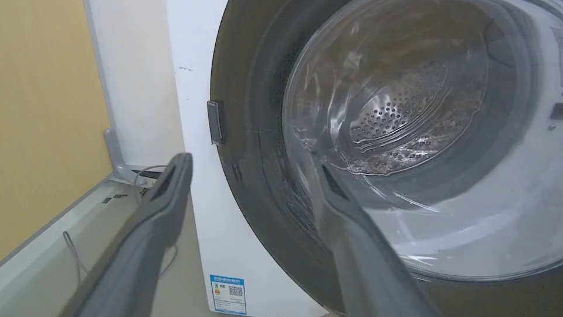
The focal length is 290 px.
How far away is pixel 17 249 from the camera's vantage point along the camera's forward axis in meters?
0.697

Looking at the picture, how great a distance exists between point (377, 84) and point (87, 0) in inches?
37.42

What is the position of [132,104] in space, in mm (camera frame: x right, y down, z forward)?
(-539, -193, 984)

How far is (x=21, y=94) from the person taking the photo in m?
0.664

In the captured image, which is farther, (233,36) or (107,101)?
(107,101)

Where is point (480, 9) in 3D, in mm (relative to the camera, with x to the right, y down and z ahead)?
(228, -172, 332)

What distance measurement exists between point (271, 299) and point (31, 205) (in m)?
0.704

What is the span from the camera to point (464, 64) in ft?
1.261

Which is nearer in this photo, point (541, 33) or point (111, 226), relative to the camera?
point (541, 33)

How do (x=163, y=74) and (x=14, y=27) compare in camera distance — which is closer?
(x=14, y=27)

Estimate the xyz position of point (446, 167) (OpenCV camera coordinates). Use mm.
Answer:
(246, 13, 451)

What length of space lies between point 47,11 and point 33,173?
1.489 ft

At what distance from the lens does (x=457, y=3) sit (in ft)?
1.086

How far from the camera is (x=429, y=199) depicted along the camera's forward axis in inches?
17.97

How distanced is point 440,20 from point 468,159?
20.1 cm

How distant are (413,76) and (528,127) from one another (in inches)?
6.42

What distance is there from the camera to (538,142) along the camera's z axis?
401 mm

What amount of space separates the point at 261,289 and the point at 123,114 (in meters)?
0.813

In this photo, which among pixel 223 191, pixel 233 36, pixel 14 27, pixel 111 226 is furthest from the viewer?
pixel 111 226

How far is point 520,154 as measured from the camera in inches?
16.20

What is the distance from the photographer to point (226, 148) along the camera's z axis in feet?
1.287

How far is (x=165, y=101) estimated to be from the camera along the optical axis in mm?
971

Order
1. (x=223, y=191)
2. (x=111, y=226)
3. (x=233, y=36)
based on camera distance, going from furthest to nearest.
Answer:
(x=111, y=226) → (x=223, y=191) → (x=233, y=36)
